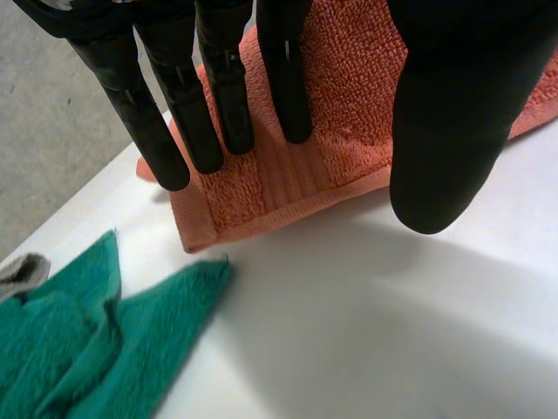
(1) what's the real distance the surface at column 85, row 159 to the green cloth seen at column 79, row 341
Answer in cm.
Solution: 44.1 cm.
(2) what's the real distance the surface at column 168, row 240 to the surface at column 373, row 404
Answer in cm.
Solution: 17.6 cm.
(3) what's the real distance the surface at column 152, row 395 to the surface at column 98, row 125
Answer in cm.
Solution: 49.5 cm.
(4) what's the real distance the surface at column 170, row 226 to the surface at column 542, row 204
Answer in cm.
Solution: 21.7 cm.
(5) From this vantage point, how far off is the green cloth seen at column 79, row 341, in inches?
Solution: 6.5 in.
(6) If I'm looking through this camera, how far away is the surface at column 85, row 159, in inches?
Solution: 20.8 in.
